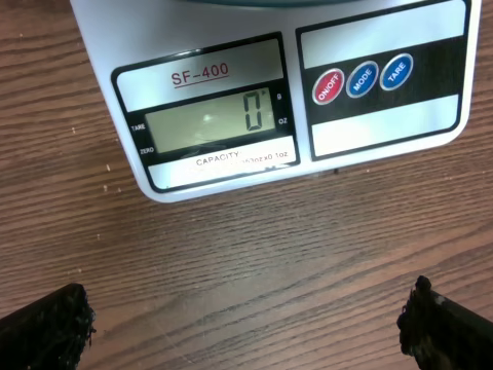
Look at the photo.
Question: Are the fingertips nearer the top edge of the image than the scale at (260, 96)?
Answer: no

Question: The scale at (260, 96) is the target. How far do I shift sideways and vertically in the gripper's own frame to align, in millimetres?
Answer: right by 3 mm, up by 45 mm

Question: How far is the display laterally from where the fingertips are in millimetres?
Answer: left by 20 mm

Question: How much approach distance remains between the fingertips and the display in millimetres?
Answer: 67 mm

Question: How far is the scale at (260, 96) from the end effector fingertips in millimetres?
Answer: 83 mm

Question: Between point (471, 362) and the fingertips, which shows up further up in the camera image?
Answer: the fingertips

